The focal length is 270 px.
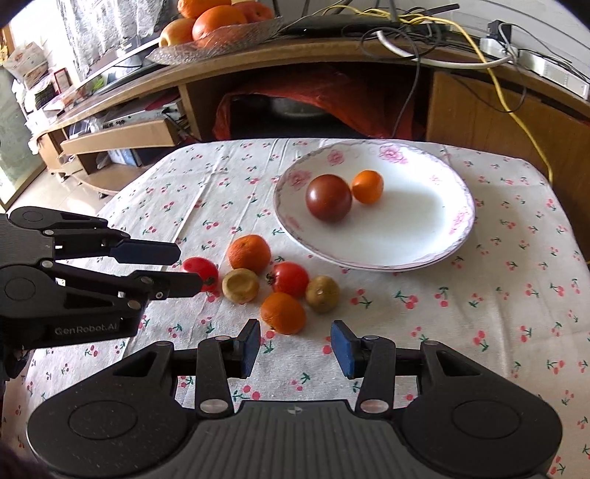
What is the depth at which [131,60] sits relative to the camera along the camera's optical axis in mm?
667

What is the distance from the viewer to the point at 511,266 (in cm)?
19.1

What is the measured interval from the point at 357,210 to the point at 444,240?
0.288 feet

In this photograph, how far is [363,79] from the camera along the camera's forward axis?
39.8 cm

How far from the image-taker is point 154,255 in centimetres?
19.2

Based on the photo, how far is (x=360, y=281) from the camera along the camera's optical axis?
21.3 cm

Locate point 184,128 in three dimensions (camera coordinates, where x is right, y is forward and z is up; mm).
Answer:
(-219, 457, 256)

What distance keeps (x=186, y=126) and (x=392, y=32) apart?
0.401 metres

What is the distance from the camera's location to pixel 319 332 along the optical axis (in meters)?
0.191

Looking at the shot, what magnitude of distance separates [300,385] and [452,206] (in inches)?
8.04

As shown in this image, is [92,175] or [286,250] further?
[92,175]

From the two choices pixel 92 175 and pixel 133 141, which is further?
pixel 92 175

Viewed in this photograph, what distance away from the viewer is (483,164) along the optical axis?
271mm

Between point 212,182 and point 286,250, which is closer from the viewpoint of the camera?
point 286,250

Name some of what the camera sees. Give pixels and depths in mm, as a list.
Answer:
- small orange (367, 187): 242 mm
- cherry-print tablecloth (478, 313): 175 mm
- flowered plate (457, 235): 191 mm
- red tomato (290, 279): 197 mm
- dark tomato (329, 198): 224 mm

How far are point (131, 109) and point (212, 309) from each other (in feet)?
1.914

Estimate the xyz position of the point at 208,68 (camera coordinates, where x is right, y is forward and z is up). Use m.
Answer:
(-0.133, 0.320, 0.286)

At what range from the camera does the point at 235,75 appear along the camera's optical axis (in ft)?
1.462
